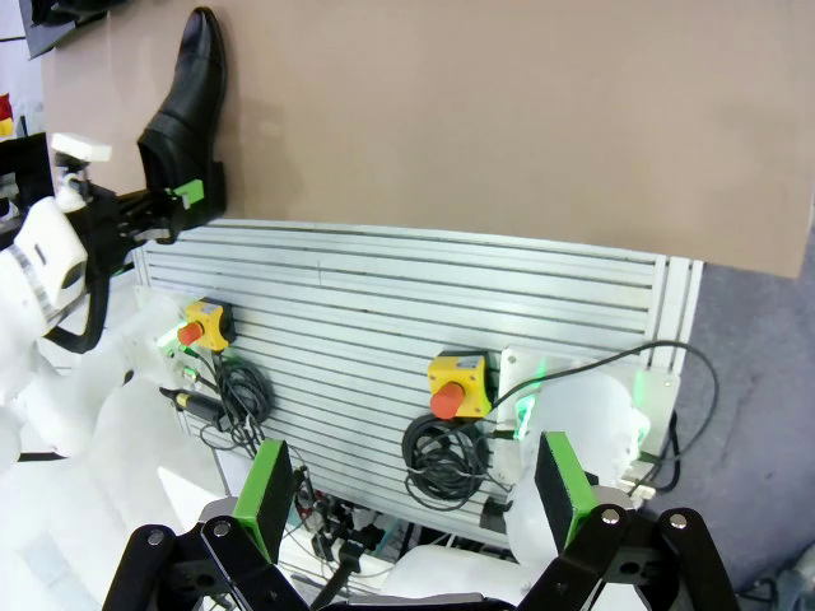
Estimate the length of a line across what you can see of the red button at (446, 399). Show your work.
Actual size ~ 5.0 cm
Opposite edges: (437, 417), (456, 383)
Apparent size = sqrt((456 - 437)**2 + (417 - 383)**2) = 39 px
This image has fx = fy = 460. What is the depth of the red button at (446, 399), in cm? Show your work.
Distance from the camera = focal length * actual size / apparent size = 460 * 5.0 / 39 = 59.0 cm
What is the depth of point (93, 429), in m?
0.648
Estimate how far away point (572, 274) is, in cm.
53.7
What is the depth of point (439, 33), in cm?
36.2
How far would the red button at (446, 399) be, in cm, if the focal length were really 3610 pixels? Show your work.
Distance from the camera = focal length * actual size / apparent size = 3610 * 5.0 / 39 = 462.8 cm
